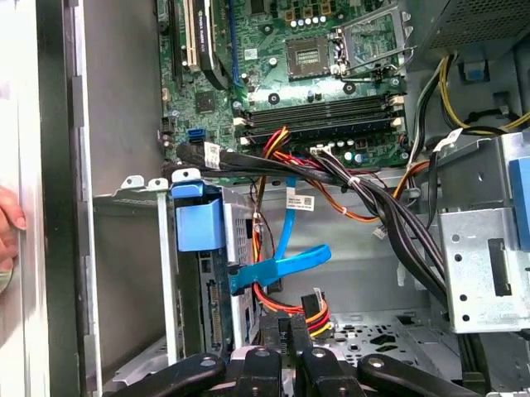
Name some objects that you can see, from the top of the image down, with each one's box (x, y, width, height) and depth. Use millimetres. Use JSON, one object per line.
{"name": "green motherboard", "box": [157, 0, 251, 169], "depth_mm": 325}
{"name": "silver metal bracket", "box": [337, 3, 79, 75], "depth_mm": 299}
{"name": "yellow cable", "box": [439, 57, 91, 78], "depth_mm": 292}
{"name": "black cable bundle", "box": [412, 74, 28, 86], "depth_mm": 301}
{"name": "black cable bundle", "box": [463, 108, 58, 17], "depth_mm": 301}
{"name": "black cable bundle", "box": [166, 143, 175, 42], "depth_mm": 262}
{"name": "black cable bundle", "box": [316, 153, 175, 241], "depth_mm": 224}
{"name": "silver metal bracket", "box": [171, 168, 30, 16], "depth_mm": 191}
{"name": "silver metal bracket", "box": [121, 175, 24, 14], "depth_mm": 196}
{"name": "silver metal bracket", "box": [147, 178, 22, 16], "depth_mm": 193}
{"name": "silver metal bracket", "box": [439, 208, 91, 125], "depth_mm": 162}
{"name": "silver metal bracket", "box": [113, 337, 54, 49], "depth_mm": 223}

